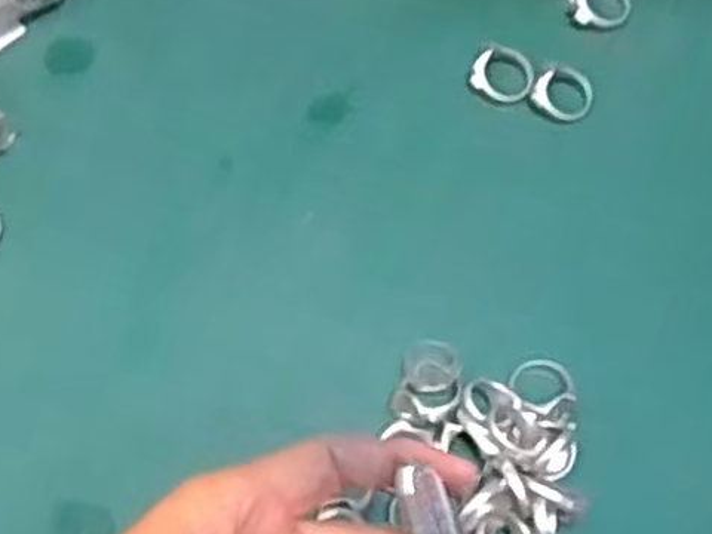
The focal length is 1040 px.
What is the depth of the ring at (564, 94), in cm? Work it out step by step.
Opposite edges: (528, 94), (594, 94)
True size: about 2.8 cm
Size in pixels = 594 - 528 = 66 px
Distance from the camera = focal length * true size / size in pixels = 1040 * 2.8 / 66 = 44.1 cm
